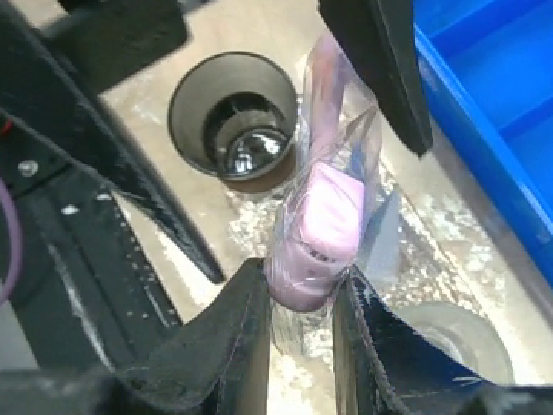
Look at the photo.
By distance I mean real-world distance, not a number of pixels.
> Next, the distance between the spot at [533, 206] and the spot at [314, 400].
8.1 inches.
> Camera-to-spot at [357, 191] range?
5.3 inches.
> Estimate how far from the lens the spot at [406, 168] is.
18.2 inches.
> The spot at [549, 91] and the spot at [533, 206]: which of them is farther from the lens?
The spot at [549, 91].
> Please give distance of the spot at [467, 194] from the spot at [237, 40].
9.0 inches.
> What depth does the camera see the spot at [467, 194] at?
17.7 inches.
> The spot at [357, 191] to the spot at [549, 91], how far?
15.0 inches.
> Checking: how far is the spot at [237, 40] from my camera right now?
20.1 inches.
